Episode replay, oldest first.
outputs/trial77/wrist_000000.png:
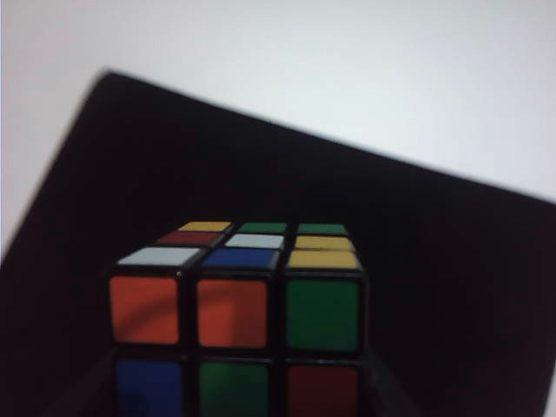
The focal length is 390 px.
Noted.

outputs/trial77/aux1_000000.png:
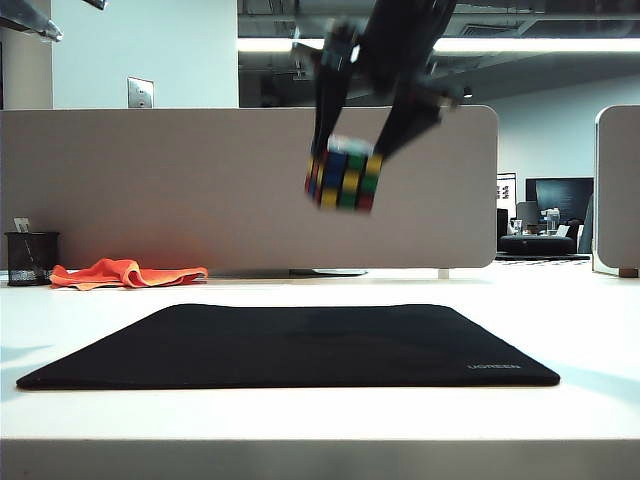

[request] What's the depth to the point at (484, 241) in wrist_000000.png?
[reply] approx. 249 mm
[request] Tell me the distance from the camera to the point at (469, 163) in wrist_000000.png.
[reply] approx. 265 mm
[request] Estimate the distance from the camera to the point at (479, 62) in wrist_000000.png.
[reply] approx. 281 mm
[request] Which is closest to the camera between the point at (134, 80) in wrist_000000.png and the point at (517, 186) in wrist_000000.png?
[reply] the point at (517, 186) in wrist_000000.png
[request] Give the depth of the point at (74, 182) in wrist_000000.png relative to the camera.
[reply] approx. 308 mm
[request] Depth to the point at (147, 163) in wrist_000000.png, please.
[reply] approx. 302 mm
